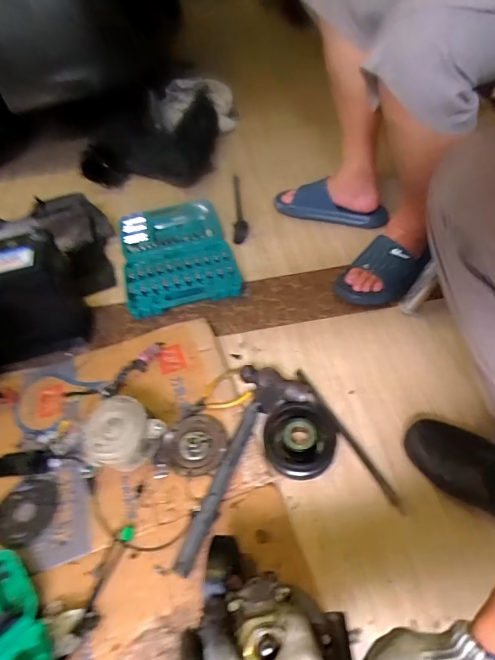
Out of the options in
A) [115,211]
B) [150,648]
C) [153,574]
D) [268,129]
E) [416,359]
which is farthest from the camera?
[268,129]

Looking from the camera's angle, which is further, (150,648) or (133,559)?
(133,559)

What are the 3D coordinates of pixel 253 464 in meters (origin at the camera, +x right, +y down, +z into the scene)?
(0.008, 0.202, 0.617)

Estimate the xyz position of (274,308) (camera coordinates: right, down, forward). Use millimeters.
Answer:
(56, -45, 856)

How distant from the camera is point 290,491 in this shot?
595mm

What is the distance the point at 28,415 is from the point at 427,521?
648mm

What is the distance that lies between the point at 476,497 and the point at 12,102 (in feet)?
4.931

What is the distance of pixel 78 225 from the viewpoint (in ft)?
3.454

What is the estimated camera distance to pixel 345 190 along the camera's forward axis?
1.002 m

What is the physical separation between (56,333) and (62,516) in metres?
0.382

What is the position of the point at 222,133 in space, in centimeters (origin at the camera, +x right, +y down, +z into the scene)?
(-8.7, -68.5, 143.0)

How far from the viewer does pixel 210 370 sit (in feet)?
2.461

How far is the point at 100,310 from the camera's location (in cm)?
89.6

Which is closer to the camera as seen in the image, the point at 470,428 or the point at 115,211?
the point at 470,428

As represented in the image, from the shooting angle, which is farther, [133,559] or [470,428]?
[470,428]

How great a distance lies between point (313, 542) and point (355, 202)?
771 mm

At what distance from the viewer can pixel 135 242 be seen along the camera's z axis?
101.5cm

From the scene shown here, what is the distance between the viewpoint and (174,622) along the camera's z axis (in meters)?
0.498

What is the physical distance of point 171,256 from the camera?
97.2cm

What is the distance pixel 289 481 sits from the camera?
1.990 ft

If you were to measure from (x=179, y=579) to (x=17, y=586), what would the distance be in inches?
8.22

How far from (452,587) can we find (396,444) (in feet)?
0.623

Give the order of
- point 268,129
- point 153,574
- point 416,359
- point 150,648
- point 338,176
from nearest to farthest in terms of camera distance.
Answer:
point 150,648, point 153,574, point 416,359, point 338,176, point 268,129
